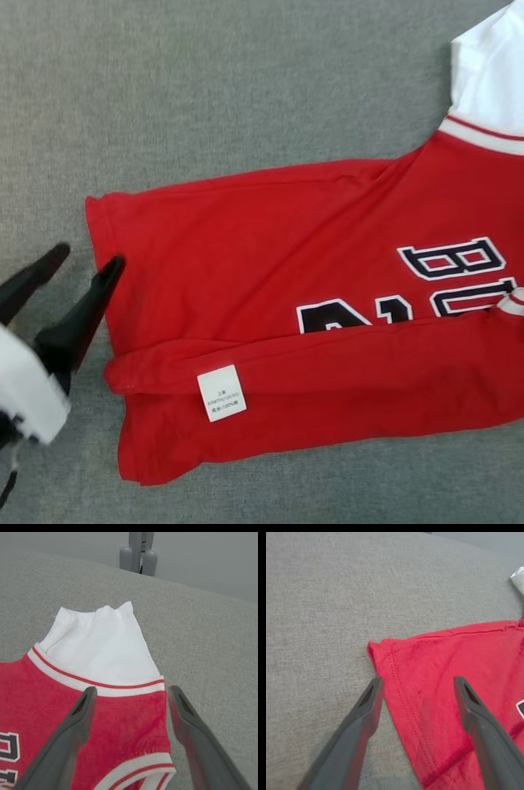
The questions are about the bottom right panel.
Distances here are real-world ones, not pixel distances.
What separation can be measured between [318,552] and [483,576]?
253mm

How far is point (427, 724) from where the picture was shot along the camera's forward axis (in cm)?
14.6

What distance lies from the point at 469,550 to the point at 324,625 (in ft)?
1.049

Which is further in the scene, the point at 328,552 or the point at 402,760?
the point at 328,552

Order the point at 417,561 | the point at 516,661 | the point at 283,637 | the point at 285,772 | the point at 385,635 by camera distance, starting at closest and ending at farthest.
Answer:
the point at 285,772
the point at 283,637
the point at 385,635
the point at 516,661
the point at 417,561

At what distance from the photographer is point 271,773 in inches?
4.40

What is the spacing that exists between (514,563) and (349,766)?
1.625 feet

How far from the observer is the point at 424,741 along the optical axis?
140mm

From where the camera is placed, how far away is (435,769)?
133 millimetres

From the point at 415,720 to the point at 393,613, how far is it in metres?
0.112

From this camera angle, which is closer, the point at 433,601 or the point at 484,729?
the point at 484,729

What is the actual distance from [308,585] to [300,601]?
0.069 ft

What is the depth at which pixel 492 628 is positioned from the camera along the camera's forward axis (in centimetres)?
21.6

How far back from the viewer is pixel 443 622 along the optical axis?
0.205 meters

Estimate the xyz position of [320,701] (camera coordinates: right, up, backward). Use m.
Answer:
(-0.053, -0.030, -0.136)

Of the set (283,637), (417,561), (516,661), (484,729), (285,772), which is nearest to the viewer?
(484,729)

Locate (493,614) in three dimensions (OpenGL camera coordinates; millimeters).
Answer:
(147, 70, -246)

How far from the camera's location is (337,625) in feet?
0.543

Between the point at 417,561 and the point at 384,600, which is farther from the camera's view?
the point at 417,561

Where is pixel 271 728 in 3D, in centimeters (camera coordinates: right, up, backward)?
(-7.9, -4.4, -12.1)

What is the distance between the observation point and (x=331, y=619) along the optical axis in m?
0.167

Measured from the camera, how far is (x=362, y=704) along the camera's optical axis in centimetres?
8.9
